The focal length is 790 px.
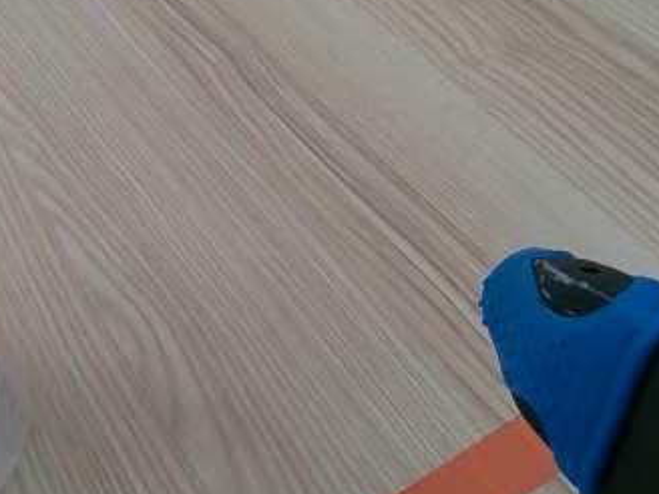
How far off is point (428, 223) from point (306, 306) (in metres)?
0.058

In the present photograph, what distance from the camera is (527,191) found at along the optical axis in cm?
30.6

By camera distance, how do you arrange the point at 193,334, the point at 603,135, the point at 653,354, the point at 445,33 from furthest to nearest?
1. the point at 445,33
2. the point at 603,135
3. the point at 193,334
4. the point at 653,354

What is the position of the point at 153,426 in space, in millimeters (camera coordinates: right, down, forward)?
(-57, 58, 249)

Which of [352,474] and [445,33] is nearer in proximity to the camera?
[352,474]

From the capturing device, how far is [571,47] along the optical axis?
35.5 cm

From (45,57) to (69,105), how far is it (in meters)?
0.038

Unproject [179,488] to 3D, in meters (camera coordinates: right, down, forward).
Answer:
(-0.046, 0.074, 0.237)

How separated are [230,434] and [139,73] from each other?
181 mm

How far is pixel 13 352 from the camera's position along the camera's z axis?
251 millimetres

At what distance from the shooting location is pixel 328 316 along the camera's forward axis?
274 mm

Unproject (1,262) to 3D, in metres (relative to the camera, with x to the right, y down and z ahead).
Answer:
(-0.125, 0.006, 0.289)

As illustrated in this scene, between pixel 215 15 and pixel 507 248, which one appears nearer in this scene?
pixel 507 248

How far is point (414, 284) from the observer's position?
11.08 inches

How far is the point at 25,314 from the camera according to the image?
275mm

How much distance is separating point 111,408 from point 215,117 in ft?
0.449

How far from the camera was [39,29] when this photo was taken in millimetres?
373

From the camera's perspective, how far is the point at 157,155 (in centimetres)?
32.0

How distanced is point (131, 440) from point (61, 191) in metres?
0.115

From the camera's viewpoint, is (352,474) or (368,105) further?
(368,105)

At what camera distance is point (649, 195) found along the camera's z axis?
304mm

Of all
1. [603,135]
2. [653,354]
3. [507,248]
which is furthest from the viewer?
[603,135]

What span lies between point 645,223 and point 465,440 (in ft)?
0.363
